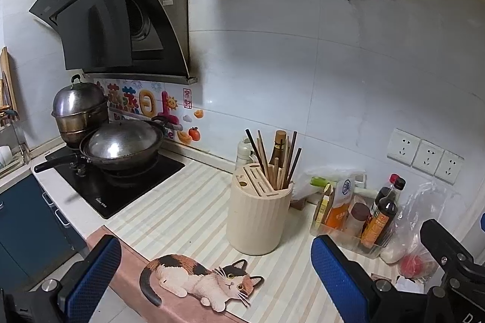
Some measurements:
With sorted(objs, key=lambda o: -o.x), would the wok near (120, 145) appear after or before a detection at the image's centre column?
After.

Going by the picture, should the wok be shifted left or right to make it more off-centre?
Left.

